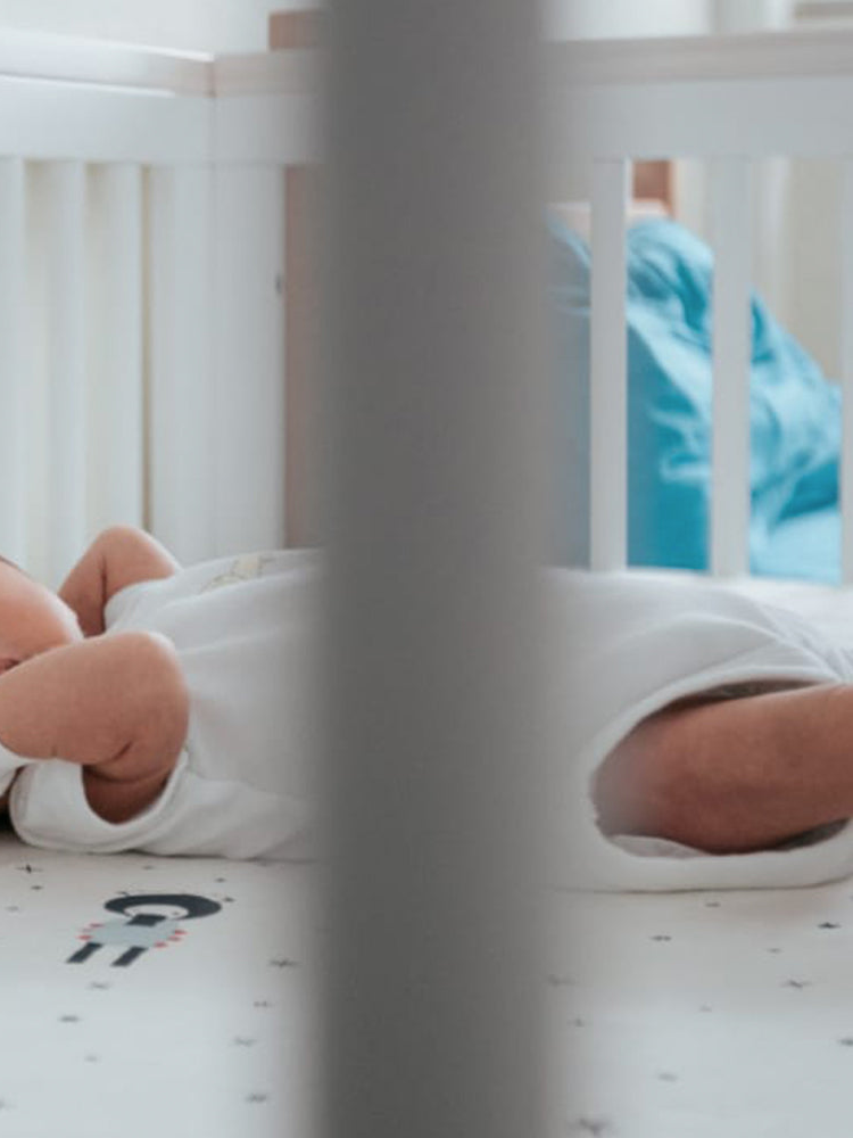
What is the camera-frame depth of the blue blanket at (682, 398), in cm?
253.5
